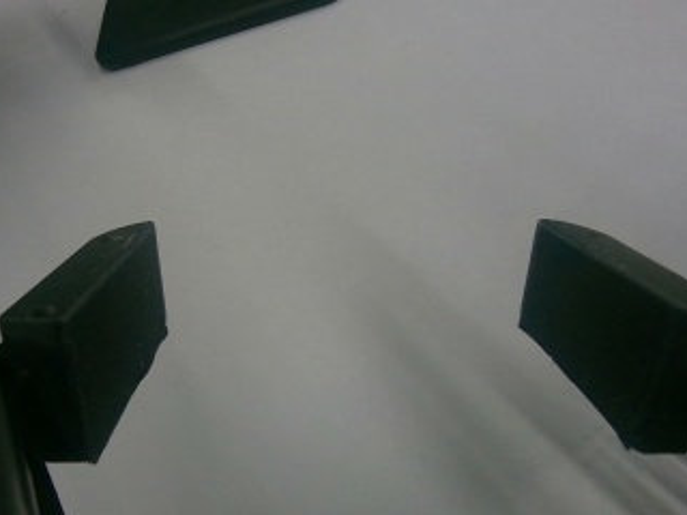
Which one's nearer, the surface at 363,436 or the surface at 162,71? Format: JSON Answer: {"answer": "surface at 363,436"}
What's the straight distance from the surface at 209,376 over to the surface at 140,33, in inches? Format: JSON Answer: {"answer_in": 9.2}
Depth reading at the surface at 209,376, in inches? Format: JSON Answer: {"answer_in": 6.9}
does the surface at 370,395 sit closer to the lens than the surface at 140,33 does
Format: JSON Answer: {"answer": true}
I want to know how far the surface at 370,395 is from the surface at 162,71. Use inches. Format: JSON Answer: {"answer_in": 9.3}
